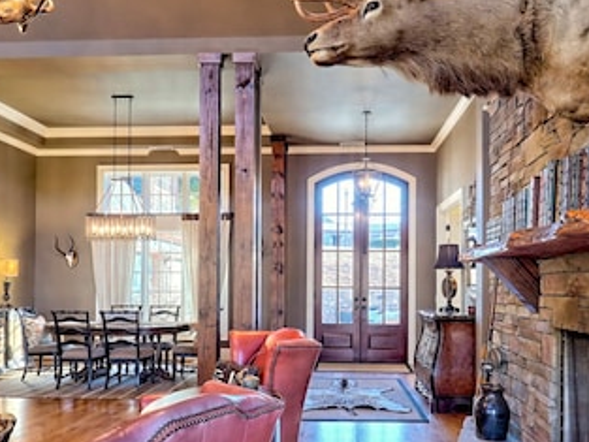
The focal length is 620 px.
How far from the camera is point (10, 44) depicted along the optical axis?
231 inches

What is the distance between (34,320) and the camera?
24.8 ft

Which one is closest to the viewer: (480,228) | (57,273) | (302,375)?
(302,375)

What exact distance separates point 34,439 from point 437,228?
6337 mm

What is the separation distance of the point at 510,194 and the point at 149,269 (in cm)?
689

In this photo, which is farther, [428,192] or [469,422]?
[428,192]

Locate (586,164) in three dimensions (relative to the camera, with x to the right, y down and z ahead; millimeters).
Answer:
(981, -186, 2096)

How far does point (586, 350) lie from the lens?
2.55 metres

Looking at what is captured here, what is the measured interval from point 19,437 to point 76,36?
11.4ft

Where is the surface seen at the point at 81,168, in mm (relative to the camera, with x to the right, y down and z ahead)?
(-3191, -769, 9536)

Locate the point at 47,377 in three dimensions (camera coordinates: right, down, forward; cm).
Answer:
(-305, 195, 764)

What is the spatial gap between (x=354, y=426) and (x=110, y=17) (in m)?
4.10

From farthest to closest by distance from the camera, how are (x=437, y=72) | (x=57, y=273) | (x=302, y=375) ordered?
1. (x=57, y=273)
2. (x=302, y=375)
3. (x=437, y=72)

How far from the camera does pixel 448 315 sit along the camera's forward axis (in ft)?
19.6

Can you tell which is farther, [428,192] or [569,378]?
[428,192]

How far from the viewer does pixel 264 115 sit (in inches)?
317

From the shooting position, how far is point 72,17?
563 centimetres

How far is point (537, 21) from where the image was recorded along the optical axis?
2.32 meters

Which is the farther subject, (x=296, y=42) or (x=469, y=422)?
(x=296, y=42)

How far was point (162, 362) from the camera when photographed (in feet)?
26.5

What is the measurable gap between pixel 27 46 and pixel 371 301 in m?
5.86

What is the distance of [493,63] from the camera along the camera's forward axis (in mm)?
2413

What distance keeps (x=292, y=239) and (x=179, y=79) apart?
345 cm
